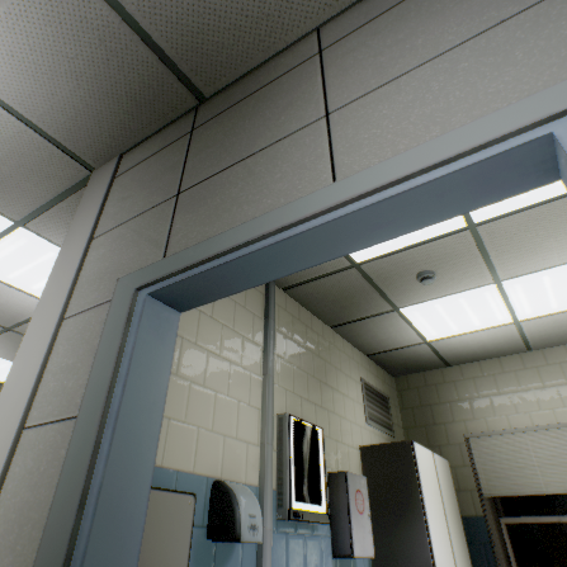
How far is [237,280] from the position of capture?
1.58 meters

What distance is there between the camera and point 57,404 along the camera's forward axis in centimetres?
167

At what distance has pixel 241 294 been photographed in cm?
344

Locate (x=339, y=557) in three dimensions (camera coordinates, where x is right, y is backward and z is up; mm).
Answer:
(432, -3478, -2113)

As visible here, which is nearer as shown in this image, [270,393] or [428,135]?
[428,135]

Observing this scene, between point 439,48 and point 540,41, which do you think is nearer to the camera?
point 540,41

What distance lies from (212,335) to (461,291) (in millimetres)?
2545

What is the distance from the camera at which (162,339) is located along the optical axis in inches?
66.2

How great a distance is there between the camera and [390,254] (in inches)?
140

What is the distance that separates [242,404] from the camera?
10.1ft

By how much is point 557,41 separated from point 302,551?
3415mm

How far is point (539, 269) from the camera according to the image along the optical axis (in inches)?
147

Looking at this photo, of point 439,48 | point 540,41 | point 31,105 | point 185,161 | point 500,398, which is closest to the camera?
point 540,41

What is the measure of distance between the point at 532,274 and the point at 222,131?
326 cm

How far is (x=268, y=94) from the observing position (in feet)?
6.15

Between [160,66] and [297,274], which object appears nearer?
[160,66]

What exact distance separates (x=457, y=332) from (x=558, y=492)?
1.85 meters

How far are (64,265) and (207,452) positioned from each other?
1420 millimetres

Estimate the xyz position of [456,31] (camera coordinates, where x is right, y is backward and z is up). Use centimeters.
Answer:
(60, -134, 89)

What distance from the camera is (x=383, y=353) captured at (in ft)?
17.8

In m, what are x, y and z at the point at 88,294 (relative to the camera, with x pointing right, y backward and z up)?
(-0.94, -1.95, -0.04)

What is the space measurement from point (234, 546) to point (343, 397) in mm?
2142

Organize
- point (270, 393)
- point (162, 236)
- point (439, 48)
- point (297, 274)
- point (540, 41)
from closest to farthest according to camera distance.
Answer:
point (540, 41), point (439, 48), point (162, 236), point (270, 393), point (297, 274)
